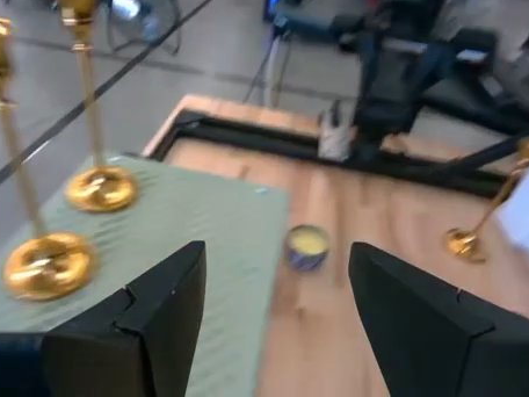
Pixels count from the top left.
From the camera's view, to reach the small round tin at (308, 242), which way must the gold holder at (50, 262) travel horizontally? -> right
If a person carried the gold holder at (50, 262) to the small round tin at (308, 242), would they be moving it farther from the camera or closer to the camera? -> farther
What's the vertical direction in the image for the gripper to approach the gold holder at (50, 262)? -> down
